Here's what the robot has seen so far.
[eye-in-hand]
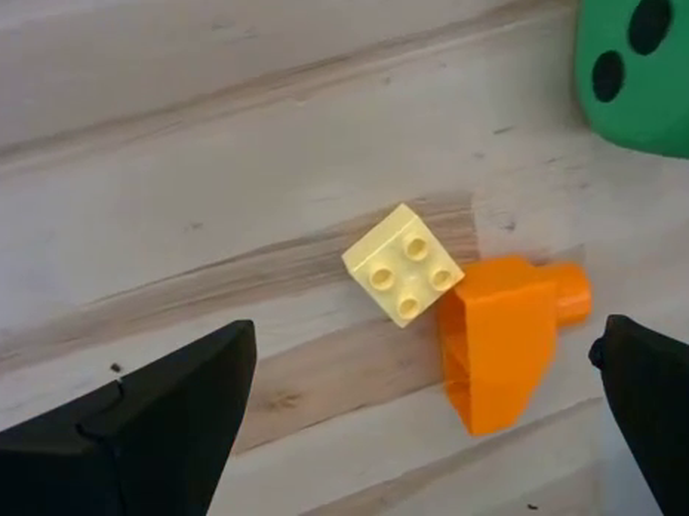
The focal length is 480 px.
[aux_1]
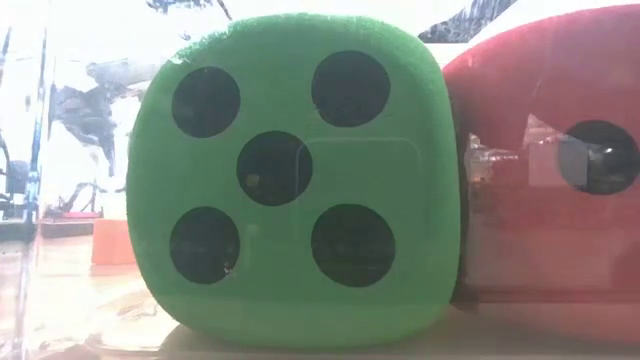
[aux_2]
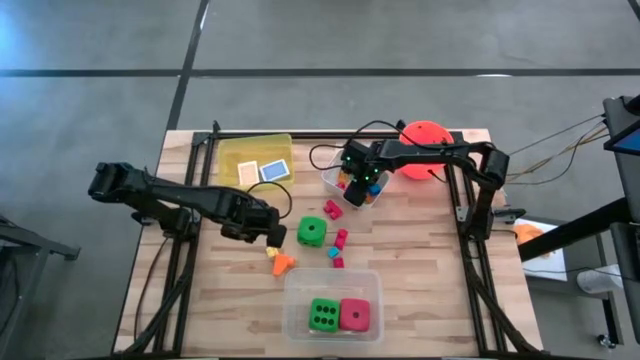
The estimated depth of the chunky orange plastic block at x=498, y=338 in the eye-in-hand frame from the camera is 0.18 metres.
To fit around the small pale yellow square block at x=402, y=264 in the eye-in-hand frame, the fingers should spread 0.03 metres.
